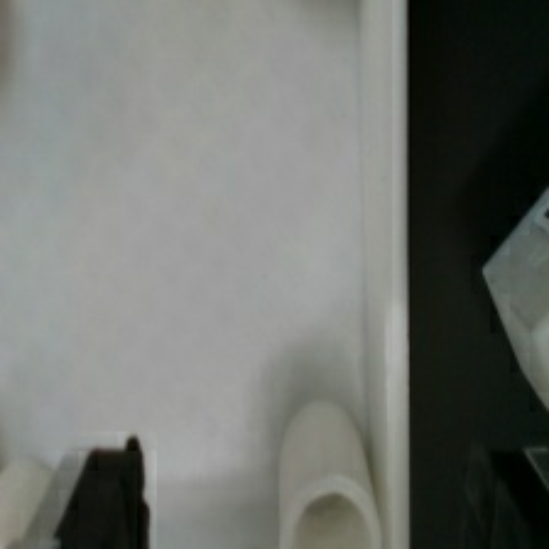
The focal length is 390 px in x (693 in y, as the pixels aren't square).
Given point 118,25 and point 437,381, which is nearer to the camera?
point 118,25

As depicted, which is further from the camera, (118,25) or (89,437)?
(89,437)

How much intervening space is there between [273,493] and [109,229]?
83 millimetres

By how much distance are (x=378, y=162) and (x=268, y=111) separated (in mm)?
38

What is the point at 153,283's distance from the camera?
13.6 cm

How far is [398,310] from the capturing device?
11.9 cm

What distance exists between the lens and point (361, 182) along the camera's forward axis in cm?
13.0

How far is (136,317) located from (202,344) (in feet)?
0.078

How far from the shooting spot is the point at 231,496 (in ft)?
0.504

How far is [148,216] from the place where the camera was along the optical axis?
0.430 ft

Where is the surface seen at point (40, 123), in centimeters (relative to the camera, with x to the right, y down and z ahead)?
(-7.6, -2.6, 12.5)

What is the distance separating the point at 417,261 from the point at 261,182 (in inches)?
2.28

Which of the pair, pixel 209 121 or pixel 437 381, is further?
pixel 437 381

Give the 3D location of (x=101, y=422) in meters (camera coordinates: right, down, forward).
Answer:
(-0.067, 0.032, 0.146)

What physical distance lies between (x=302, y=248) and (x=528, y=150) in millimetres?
78

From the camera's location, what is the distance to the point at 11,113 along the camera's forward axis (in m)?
0.124

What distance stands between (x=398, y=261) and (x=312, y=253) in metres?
0.030

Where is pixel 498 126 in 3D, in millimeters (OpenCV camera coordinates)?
(73, -27, 129)

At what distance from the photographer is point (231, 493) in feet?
0.503

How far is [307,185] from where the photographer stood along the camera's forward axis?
130 mm

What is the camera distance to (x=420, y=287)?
14.0 cm
